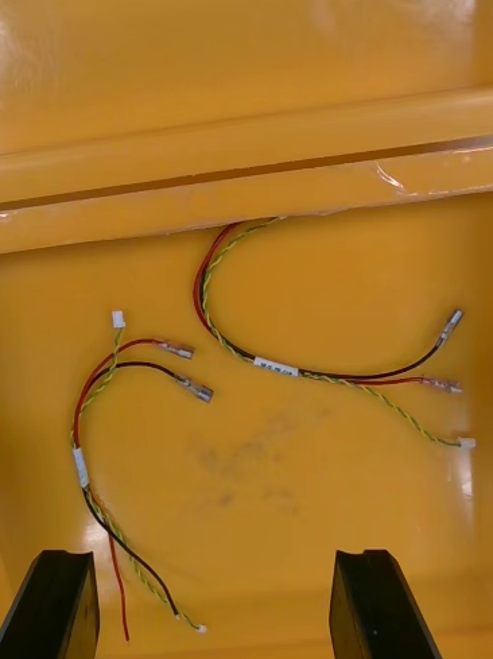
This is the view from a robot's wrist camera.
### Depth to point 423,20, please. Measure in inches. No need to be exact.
9 inches or so.

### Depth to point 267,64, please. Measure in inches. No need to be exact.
9 inches or so.

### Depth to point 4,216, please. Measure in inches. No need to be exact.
7 inches or so.

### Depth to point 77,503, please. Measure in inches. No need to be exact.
12 inches or so.

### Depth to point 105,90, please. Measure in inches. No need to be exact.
9 inches or so.

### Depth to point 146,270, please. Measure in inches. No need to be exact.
10 inches or so.

